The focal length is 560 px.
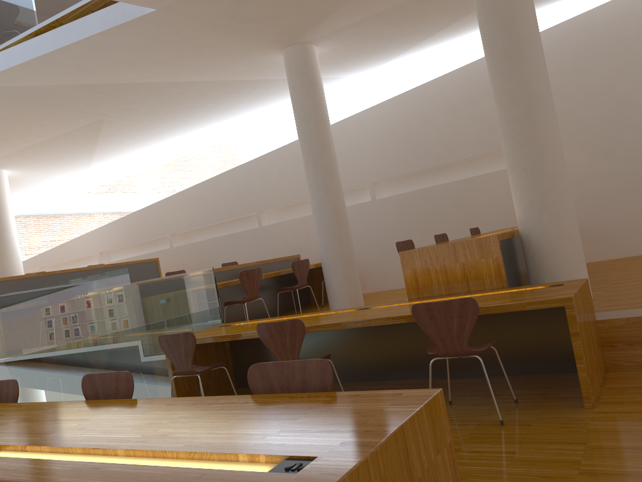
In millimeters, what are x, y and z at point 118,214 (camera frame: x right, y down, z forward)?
(-4242, -544, 11629)

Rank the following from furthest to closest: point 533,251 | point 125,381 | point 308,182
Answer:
point 308,182, point 533,251, point 125,381

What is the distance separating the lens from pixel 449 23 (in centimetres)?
684

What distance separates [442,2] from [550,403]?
469cm

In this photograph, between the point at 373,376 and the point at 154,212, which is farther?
the point at 154,212

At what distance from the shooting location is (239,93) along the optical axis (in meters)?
8.32

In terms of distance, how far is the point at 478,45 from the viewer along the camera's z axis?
24.9ft

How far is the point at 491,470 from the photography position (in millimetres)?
2440

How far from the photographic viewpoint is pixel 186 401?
215 cm

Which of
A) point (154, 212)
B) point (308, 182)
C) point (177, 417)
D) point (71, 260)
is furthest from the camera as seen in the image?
point (71, 260)

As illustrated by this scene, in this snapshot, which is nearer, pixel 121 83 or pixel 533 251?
pixel 533 251

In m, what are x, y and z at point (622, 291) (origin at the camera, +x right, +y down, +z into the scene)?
(2.31, 0.39, 4.26)

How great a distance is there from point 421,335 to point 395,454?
293 centimetres

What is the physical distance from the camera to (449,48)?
778 centimetres

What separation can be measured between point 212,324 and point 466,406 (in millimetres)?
2623

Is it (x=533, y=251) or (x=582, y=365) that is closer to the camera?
(x=582, y=365)

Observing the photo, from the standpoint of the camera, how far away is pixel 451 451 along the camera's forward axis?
1.64m

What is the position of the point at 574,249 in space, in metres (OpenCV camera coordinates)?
(1.89, 0.06, 4.14)

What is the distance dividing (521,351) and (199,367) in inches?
95.3

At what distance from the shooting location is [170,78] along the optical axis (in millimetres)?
7425

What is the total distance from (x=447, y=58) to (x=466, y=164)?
151 cm

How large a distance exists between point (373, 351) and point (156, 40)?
163 inches

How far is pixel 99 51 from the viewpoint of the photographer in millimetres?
6208
